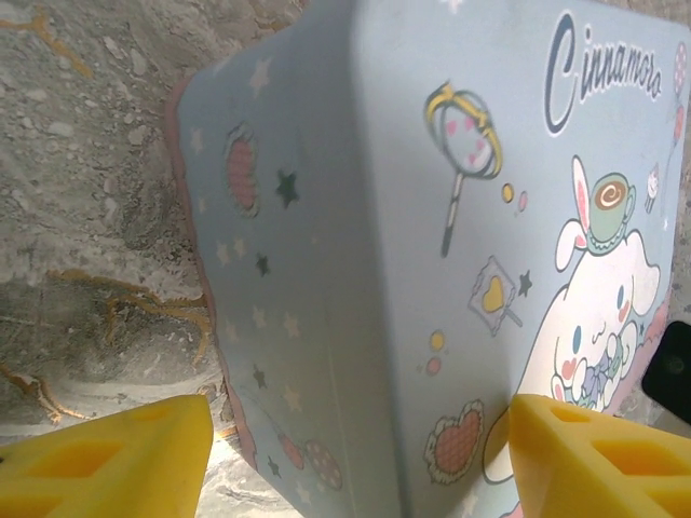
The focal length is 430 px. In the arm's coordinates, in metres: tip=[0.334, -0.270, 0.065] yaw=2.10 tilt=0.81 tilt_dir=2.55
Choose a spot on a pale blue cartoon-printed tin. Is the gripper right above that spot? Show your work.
Pale blue cartoon-printed tin: pixel (428, 189)
Going straight down, the gripper lands at: (356, 418)
Gap right in the picture ≈ -0.010 m (measured in the arm's xy plane; from this camera angle, the point appears right of the landing spot)
Gap up in the picture ≈ 0.049 m
Picture right, in the arm's axes = (cos(yaw), sin(yaw)) = (cos(2.10), sin(2.10)) = (-0.505, 0.863)
Picture up, in the arm's axes = (-sin(yaw), cos(yaw)) = (-0.863, -0.505)
Move = gap right × picture right + gap up × picture up = -0.010 × (-0.505, 0.863) + 0.049 × (-0.863, -0.505) = (-0.037, -0.033) m
Target = tip + move = (0.334, -0.270) + (-0.037, -0.033) = (0.297, -0.303) m
Distance to move = √((-0.037)² + (-0.033)²) = 0.050 m
Lined up (within 0.02 m)? 0.050 ≥ 0.02, so no
